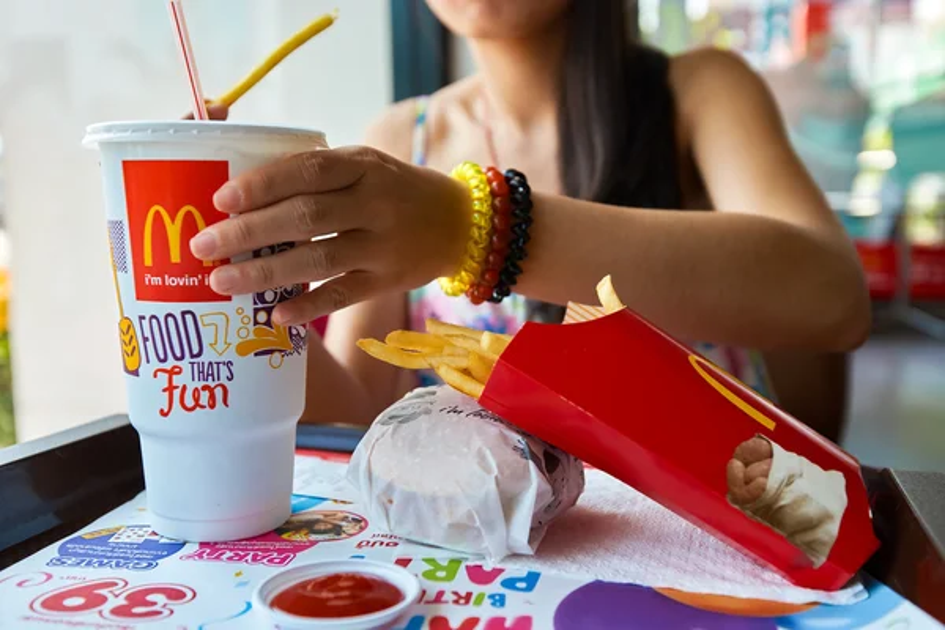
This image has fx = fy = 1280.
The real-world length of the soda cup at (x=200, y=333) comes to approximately 0.171m.
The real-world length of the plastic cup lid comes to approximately 0.093m.
